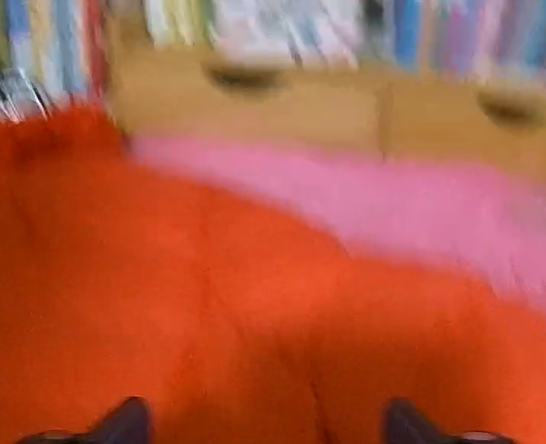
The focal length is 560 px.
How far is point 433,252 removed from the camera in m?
0.386

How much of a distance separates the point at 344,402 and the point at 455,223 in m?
0.231

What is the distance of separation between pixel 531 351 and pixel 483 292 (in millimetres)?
42

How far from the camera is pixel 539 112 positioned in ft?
1.507

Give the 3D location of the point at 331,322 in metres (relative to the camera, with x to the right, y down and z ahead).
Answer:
(0.027, 0.046, 0.262)

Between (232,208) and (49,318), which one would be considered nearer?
(49,318)

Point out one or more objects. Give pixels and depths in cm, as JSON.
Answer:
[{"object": "pink cover", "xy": [410, 206], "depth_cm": 43.6}]

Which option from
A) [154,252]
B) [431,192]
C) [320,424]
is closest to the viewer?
[320,424]

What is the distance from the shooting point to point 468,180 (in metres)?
0.475

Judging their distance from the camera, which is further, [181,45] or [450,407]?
[181,45]

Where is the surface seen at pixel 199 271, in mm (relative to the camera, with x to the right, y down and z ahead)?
(-38, 25, 294)

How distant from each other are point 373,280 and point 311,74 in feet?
0.826

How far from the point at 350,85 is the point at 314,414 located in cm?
32.4

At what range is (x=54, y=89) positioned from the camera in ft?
1.838

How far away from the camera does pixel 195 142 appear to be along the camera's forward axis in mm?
511

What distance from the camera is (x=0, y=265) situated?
0.289 metres

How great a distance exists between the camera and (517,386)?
0.235m

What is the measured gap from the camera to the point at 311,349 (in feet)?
0.832
